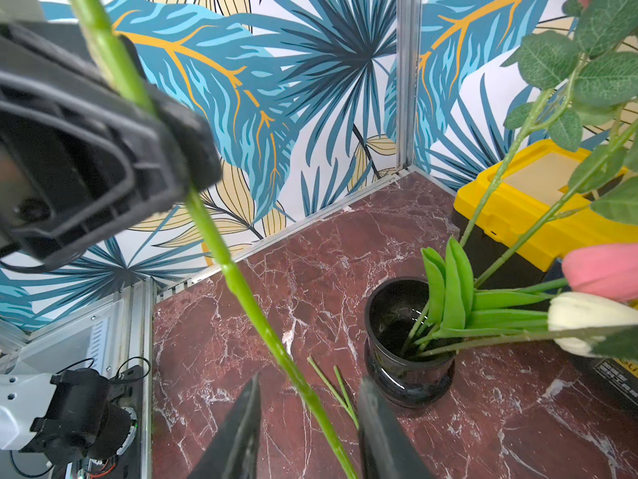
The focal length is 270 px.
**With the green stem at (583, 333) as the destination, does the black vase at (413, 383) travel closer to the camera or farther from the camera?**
Closer.

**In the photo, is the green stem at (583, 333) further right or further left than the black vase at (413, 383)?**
Right.

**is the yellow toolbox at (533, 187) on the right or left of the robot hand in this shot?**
Right.

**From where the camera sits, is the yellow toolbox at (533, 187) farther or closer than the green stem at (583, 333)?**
Farther.

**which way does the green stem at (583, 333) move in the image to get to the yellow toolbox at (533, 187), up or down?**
Up.

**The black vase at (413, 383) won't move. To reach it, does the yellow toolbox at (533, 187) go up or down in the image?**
Down.

